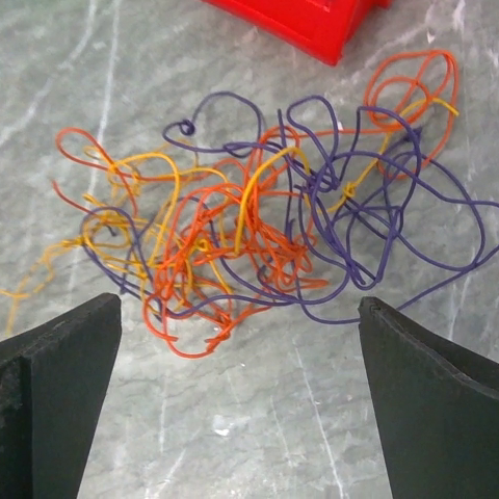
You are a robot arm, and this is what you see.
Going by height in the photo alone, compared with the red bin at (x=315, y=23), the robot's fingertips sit lower.
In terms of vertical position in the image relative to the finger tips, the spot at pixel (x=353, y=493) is further down.
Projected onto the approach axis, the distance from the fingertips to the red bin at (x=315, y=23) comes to 6 inches.
